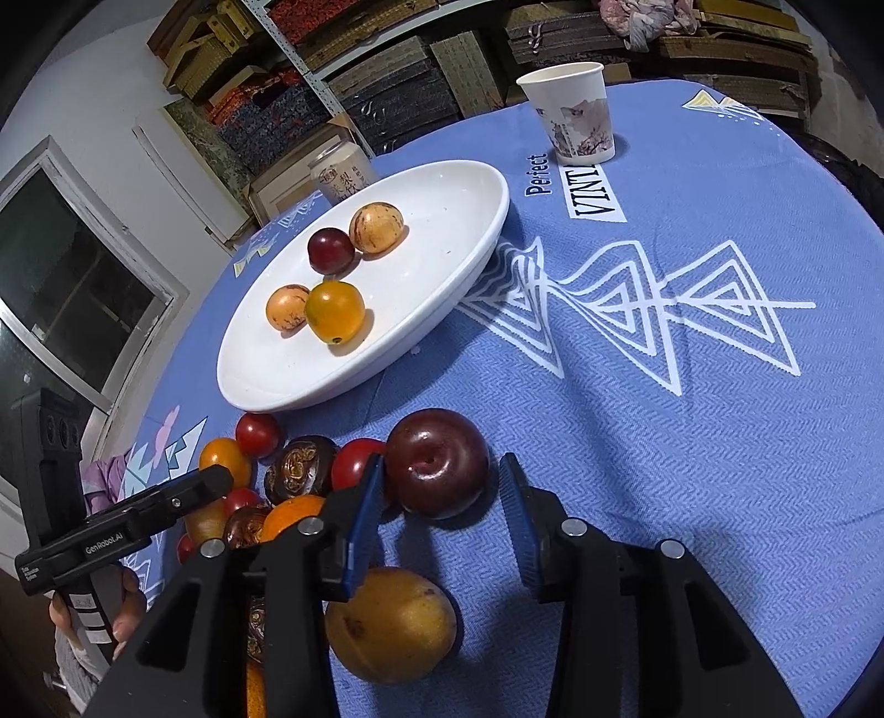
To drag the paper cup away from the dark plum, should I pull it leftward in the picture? No
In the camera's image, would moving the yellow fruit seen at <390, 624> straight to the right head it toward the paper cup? Yes
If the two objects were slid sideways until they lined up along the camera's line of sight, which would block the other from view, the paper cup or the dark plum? The dark plum
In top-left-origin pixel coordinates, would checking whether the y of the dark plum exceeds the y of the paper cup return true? Yes
